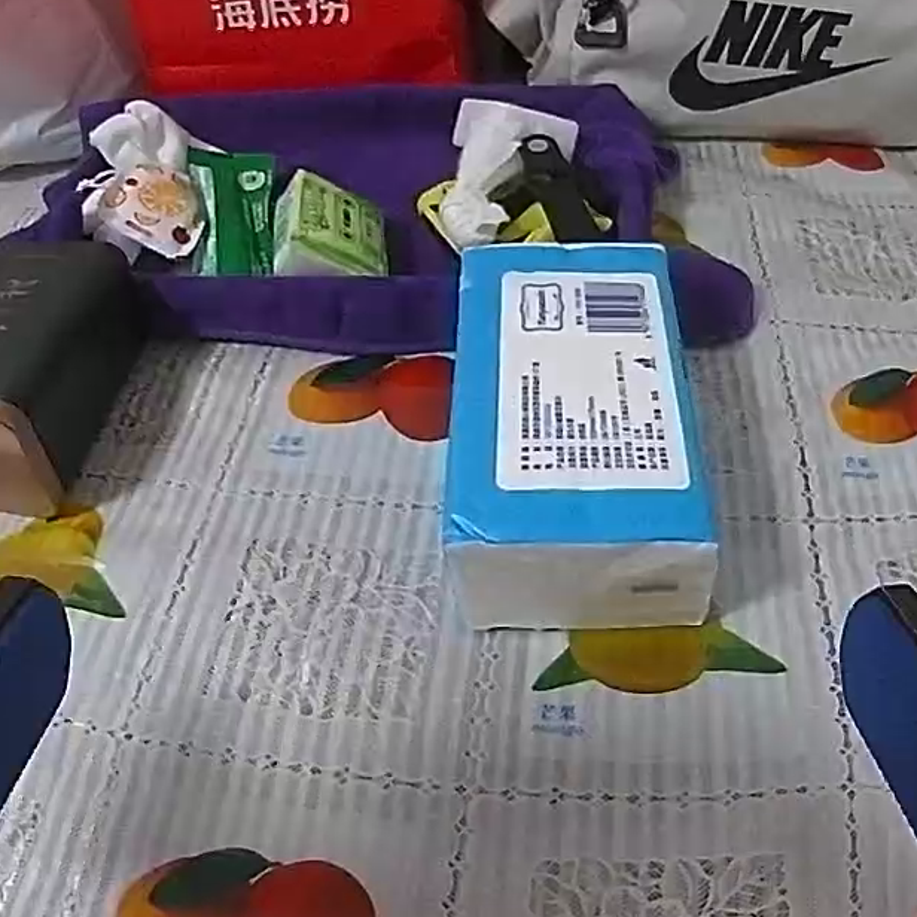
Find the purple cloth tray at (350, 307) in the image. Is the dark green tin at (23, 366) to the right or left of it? left
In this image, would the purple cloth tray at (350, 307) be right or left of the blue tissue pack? left
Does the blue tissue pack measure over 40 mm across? Yes
